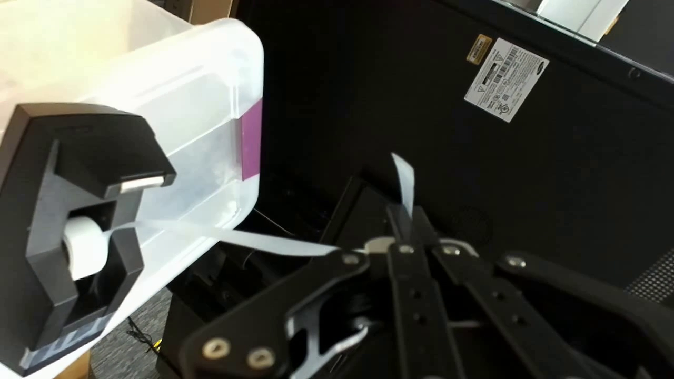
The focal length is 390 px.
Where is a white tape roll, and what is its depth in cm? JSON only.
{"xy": [85, 241], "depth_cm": 22.1}
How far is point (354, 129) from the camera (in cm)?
67.0
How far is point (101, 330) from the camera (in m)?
0.271
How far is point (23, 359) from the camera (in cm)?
21.5
